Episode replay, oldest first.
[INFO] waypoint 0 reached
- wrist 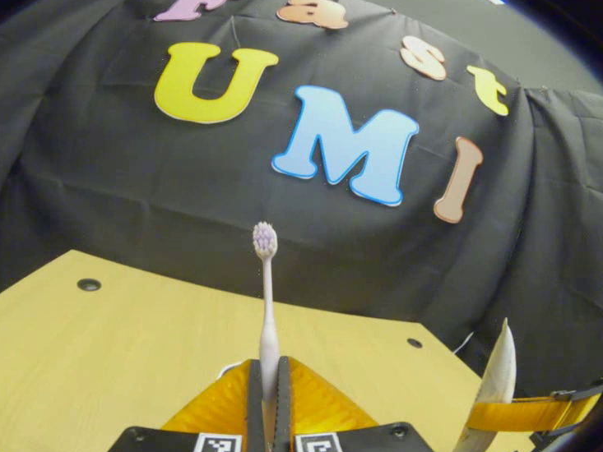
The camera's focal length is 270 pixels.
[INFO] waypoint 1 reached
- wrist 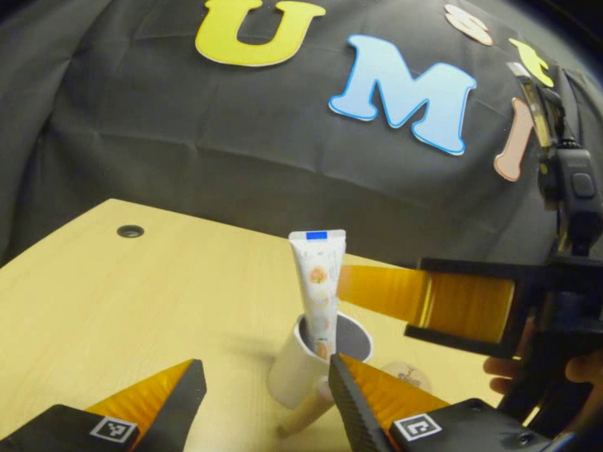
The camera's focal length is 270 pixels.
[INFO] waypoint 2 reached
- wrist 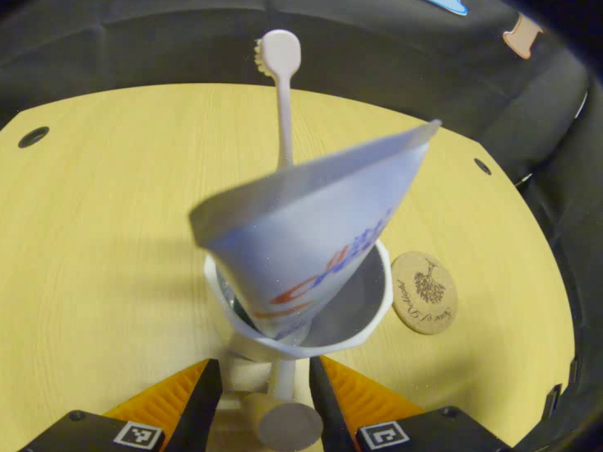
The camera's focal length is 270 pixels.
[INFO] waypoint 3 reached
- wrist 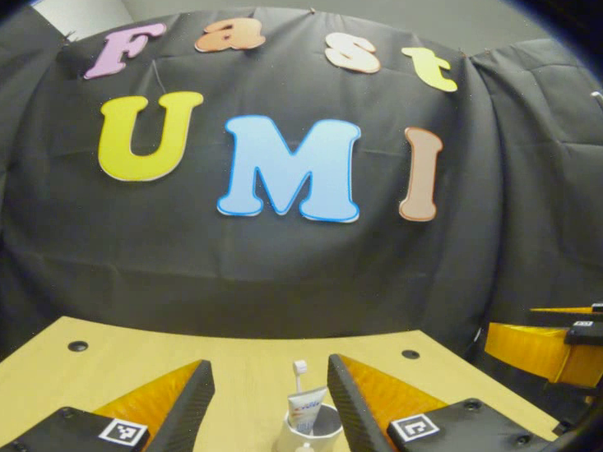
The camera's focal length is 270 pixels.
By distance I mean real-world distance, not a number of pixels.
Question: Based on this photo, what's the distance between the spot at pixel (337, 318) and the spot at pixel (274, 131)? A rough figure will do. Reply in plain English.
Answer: Straight-line distance, the spot at pixel (337, 318) to the spot at pixel (274, 131): 59 centimetres.

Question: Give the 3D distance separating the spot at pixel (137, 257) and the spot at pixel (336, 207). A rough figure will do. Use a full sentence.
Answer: Measured in 3D, the distance from the spot at pixel (137, 257) to the spot at pixel (336, 207) is 53 centimetres.

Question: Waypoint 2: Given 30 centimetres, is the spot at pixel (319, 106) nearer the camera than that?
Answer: no

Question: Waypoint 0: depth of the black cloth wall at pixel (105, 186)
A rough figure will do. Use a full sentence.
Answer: The distance between the lens and the black cloth wall at pixel (105, 186) is 58 centimetres.

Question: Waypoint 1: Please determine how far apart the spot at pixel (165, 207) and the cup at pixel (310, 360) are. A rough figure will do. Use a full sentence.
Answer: Between the spot at pixel (165, 207) and the cup at pixel (310, 360), the distance is 62 centimetres.

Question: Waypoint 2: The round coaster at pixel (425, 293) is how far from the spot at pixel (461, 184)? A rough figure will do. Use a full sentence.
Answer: The distance from the spot at pixel (461, 184) to the round coaster at pixel (425, 293) is 31 centimetres.

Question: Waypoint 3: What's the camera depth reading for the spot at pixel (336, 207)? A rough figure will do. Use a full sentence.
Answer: The estimated depth of the spot at pixel (336, 207) from the camera is 66 centimetres.

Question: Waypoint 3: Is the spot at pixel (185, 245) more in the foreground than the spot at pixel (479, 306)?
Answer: yes

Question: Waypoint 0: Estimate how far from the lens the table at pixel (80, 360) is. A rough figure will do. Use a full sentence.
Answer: The camera is separated from the table at pixel (80, 360) by 25 centimetres.

